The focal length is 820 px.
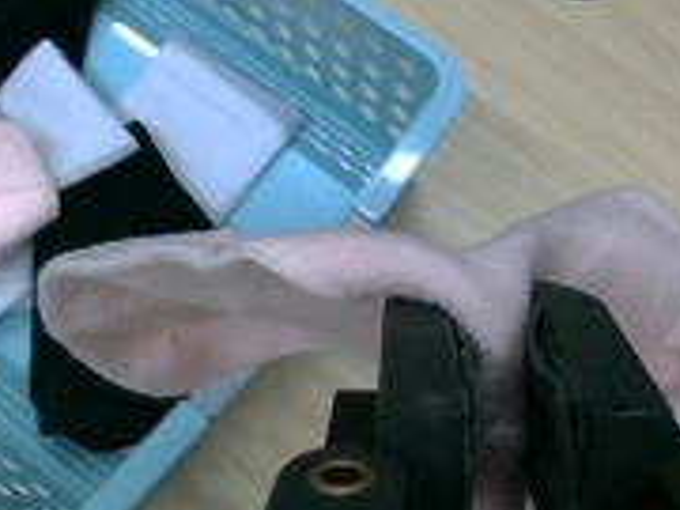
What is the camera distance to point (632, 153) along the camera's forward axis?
36.4cm

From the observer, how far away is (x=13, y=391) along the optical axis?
13.11 inches

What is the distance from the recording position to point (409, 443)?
0.076 meters

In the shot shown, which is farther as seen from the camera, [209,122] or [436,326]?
[209,122]

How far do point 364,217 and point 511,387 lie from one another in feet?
0.574

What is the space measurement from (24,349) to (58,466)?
1.96 inches

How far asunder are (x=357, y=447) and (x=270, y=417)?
260mm

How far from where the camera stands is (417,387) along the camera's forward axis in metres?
0.081

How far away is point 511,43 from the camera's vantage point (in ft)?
1.258

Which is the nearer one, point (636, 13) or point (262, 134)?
point (262, 134)

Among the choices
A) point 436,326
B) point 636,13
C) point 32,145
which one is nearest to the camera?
point 436,326

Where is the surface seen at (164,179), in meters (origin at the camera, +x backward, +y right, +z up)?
(-0.345, -0.071, 0.030)

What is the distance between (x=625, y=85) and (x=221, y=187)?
19.0cm

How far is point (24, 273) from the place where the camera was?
12.99 inches

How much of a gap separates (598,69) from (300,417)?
210 millimetres

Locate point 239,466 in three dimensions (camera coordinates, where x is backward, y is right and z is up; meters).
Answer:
(-0.323, -0.039, -0.083)

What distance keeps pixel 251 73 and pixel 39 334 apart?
0.482ft

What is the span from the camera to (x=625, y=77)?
1.235 ft

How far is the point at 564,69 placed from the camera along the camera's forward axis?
1.242 feet

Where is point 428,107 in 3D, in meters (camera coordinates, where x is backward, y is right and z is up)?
(-0.280, 0.031, 0.050)

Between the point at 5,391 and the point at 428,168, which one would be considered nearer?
the point at 5,391

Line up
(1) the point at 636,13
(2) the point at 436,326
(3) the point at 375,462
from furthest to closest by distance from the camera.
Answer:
(1) the point at 636,13 > (2) the point at 436,326 > (3) the point at 375,462

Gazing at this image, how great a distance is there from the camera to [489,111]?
372 mm
